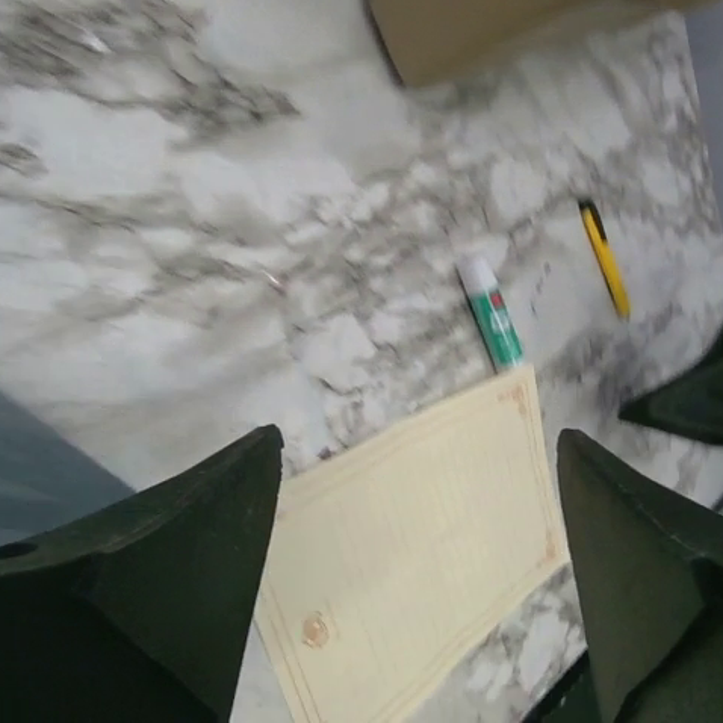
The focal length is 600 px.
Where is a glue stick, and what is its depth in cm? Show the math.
Position in the image: (478, 280)
Endpoints: (469, 256), (511, 366)
Span in the image = √((511 - 469)² + (366 - 256)²) = 118 px
True span ≈ 7.3 cm
Depth = focal length × true span / span in the image = 600 × 7.3 / 118 = 37.1 cm
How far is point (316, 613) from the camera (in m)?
0.28
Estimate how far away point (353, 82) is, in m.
0.32
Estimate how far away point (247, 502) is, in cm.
12.3
